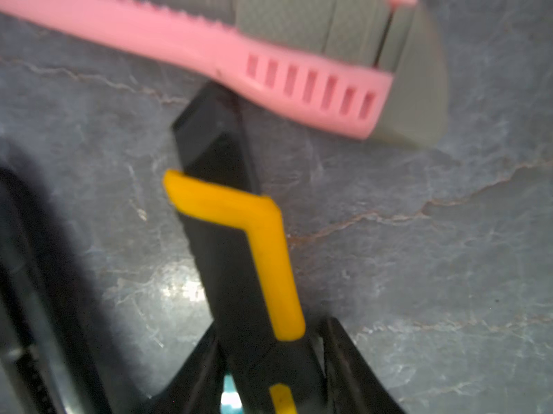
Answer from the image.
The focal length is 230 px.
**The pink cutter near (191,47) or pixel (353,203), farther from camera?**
pixel (353,203)

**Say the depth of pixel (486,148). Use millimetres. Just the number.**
74

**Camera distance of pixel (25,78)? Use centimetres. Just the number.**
6.6

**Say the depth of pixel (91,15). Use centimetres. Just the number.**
5.5

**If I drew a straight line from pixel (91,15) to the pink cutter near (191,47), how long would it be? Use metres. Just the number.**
0.025

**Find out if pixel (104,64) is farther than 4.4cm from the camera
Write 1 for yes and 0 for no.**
1

